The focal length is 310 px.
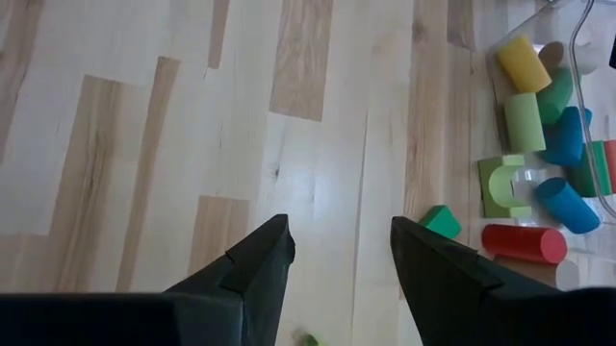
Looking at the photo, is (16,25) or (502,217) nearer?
(16,25)

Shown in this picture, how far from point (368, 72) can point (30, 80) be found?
0.255 m

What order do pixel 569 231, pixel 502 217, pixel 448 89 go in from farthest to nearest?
pixel 569 231 > pixel 448 89 > pixel 502 217

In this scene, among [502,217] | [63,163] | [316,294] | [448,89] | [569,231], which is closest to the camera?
[63,163]

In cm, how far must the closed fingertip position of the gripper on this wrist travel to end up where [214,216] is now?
14.9

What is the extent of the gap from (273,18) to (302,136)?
0.344 feet

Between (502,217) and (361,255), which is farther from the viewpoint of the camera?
(502,217)

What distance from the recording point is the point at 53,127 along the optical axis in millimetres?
204

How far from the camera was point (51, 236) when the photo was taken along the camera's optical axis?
19.7cm

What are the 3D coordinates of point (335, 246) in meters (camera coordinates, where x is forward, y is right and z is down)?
(0.260, 0.018, 0.060)

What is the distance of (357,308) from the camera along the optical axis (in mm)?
259

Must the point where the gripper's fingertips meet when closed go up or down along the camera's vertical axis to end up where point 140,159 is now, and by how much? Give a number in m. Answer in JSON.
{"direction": "up", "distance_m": 0.029}

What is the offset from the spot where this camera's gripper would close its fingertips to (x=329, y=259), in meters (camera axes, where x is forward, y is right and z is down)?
(0.148, 0.002, 0.052)

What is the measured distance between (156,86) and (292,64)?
108 millimetres

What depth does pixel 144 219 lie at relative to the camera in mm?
216

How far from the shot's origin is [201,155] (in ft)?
0.765

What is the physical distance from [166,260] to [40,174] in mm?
96

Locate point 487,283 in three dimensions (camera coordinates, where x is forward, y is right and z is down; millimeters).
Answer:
(62, 35, 22)

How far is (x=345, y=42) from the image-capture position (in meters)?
0.287

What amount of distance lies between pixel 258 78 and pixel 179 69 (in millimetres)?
60

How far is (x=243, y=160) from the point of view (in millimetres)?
243

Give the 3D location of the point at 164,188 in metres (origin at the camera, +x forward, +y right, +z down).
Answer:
(0.222, -0.107, 0.010)

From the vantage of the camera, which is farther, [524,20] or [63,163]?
[524,20]

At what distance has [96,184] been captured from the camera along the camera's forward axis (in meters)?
0.209

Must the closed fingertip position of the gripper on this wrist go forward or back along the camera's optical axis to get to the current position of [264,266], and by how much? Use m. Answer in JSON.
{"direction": "back", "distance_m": 0.038}

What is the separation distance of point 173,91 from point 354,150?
6.02 inches

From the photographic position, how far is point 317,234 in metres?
0.256
